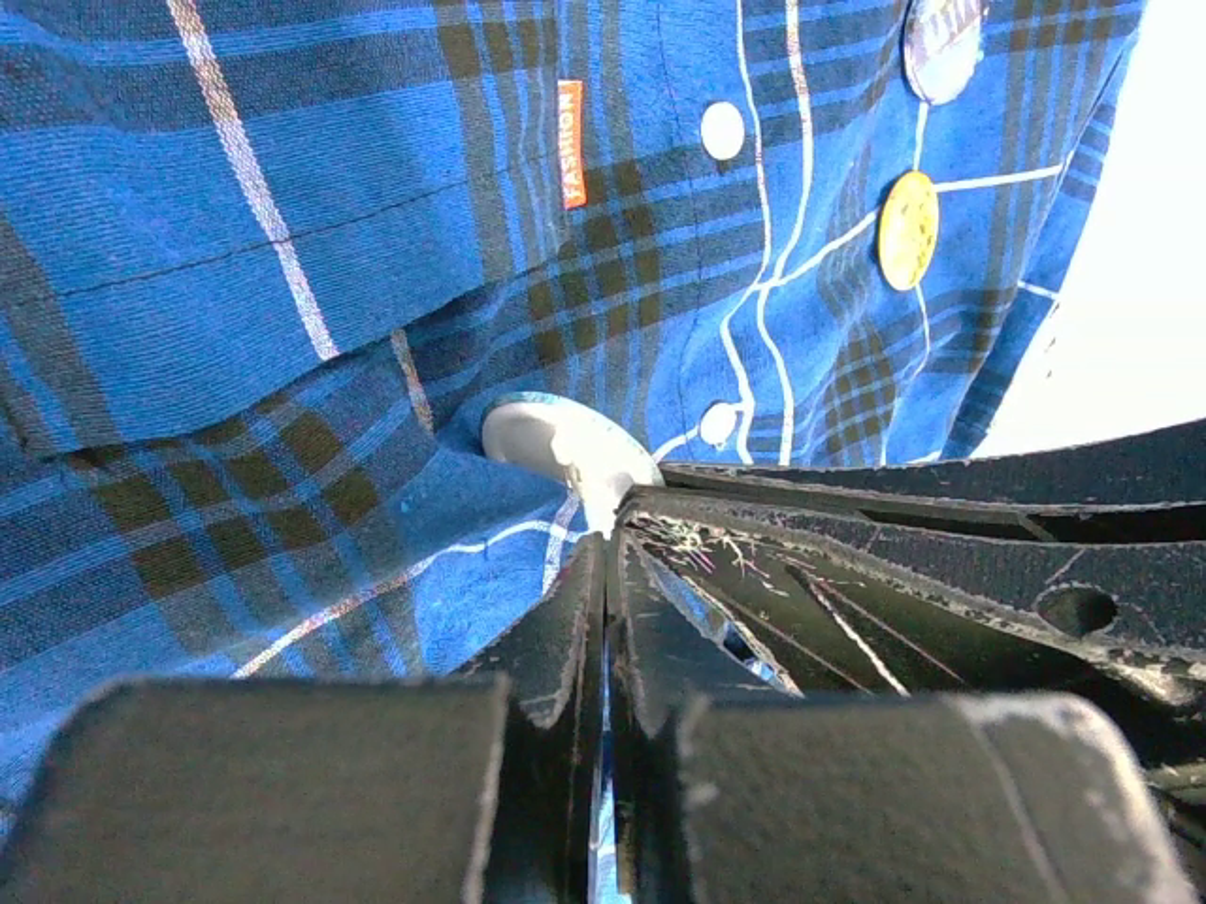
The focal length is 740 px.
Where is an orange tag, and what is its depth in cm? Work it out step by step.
Position in the image: (568, 89)
Opposite edges: (568, 81), (573, 207)
Size in the image = √((573 - 568)² + (207 - 81)²) = 126 px
Actual size ≈ 2.6 cm
Depth = focal length × actual size / size in the image = 740 × 2.6 / 126 = 15.3 cm
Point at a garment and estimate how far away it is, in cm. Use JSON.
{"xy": [291, 240], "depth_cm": 11.2}
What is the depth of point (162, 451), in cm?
10.8
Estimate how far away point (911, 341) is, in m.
0.30
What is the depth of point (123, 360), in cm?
10.0
